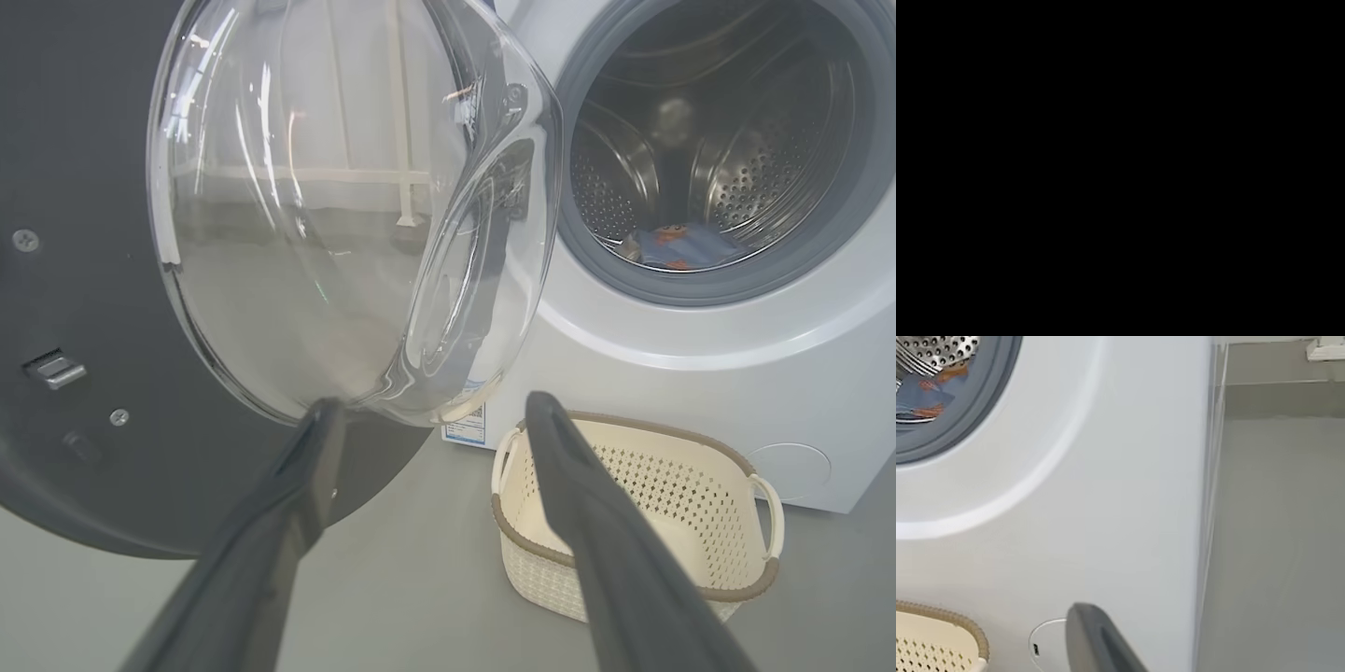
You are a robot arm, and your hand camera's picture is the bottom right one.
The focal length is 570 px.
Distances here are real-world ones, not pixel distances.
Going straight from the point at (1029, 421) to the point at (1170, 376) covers one hundred eighteen millimetres.
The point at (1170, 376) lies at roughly four hundred nineteen millimetres from the camera.
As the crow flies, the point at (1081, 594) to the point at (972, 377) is two hundred seventeen millimetres.
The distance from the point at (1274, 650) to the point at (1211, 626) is sixty-nine millimetres.
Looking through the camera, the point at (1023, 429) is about four hundred seventy-six millimetres away.
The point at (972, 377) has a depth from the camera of four hundred fifty-four millimetres.
